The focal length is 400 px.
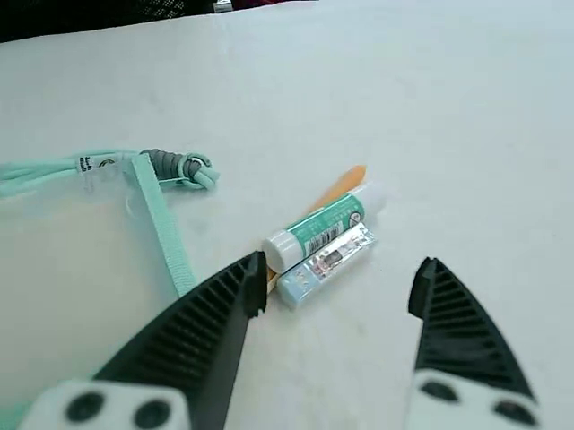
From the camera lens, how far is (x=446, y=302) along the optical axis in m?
0.109

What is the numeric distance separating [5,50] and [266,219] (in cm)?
29.0

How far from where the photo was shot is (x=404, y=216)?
9.83 inches

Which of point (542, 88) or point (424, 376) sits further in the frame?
point (542, 88)

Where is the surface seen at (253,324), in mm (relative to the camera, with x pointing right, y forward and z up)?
(-21, 205, -55)

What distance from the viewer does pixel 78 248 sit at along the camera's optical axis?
228 mm

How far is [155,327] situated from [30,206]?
0.658 feet

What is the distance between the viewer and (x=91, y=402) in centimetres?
7.1

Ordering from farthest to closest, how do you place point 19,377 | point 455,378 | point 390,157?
point 390,157
point 19,377
point 455,378

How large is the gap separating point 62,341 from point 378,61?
12.13 inches

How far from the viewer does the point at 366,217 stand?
0.236m

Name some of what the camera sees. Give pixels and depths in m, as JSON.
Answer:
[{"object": "small tube", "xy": [327, 260], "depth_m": 0.208}, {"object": "orange stick", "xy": [340, 187], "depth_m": 0.259}, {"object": "glue stick", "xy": [318, 228], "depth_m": 0.213}]

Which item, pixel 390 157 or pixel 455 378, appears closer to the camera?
pixel 455 378

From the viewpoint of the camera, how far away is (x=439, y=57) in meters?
0.354

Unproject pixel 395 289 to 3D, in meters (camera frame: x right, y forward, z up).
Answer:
(0.054, 0.219, -0.040)

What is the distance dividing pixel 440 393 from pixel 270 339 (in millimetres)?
133

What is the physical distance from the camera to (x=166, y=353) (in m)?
0.087

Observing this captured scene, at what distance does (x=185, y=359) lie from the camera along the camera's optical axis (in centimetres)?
8.7
